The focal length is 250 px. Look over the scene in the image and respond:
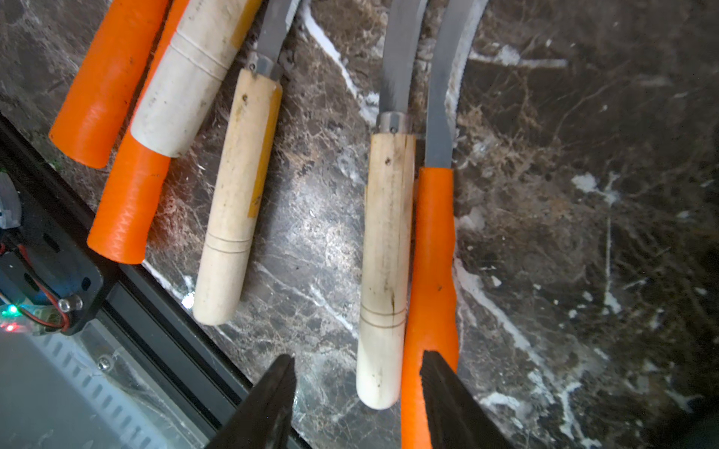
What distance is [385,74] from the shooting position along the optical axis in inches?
4.65

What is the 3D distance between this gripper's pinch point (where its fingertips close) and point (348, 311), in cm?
5.5

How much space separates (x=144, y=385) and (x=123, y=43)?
0.692ft

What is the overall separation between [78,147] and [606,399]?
30.8 centimetres

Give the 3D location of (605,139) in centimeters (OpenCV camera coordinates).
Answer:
(10.9, -3.4, 11.0)

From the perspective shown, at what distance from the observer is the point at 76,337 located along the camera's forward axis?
7.53 inches

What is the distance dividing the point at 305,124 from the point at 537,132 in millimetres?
113

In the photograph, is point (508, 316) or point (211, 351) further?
point (211, 351)

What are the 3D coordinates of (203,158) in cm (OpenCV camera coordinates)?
(-9.3, -3.6, 15.1)

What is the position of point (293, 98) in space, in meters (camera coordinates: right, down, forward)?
(-0.035, -0.062, 0.134)

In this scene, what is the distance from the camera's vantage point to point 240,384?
174 millimetres

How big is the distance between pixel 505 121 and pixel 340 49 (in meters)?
0.086

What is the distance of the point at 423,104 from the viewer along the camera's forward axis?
0.123m

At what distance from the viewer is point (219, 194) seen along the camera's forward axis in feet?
0.419

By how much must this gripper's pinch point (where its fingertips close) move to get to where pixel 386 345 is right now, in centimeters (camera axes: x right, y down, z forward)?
(1.3, 0.5, 2.8)

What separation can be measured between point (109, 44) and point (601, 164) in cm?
24.6

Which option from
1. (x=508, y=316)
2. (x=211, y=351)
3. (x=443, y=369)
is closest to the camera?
(x=443, y=369)

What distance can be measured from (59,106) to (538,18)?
0.279 metres

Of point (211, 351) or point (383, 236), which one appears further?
point (211, 351)

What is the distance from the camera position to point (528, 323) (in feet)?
0.429

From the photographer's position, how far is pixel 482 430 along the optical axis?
60mm

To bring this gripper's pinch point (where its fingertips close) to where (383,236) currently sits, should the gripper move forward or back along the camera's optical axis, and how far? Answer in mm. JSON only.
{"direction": "forward", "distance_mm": 21}

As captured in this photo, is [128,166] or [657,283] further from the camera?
[128,166]

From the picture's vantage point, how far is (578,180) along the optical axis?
0.115 metres

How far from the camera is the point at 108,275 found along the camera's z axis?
0.561 feet

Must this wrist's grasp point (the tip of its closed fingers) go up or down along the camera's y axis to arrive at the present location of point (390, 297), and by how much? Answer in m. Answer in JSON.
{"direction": "up", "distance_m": 0.018}

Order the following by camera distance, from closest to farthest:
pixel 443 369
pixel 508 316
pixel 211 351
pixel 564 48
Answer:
pixel 443 369 < pixel 564 48 < pixel 508 316 < pixel 211 351
